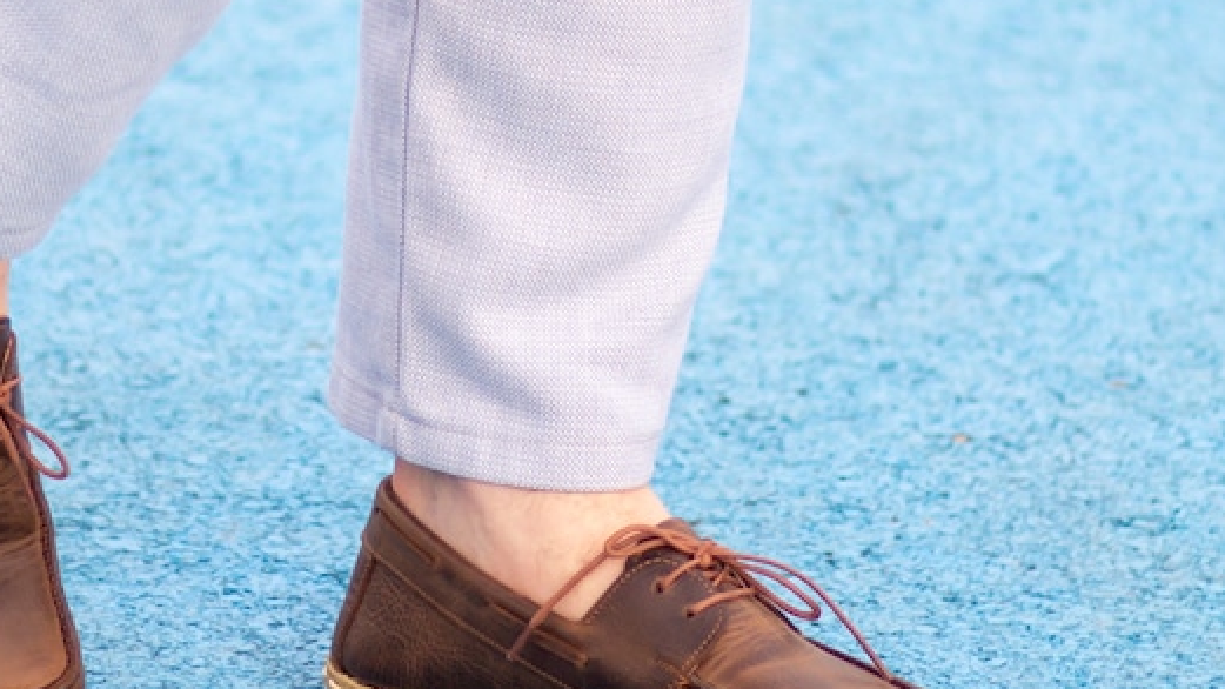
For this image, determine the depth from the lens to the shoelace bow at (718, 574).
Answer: around 1.25 metres
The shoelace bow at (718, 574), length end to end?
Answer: around 0.11 metres
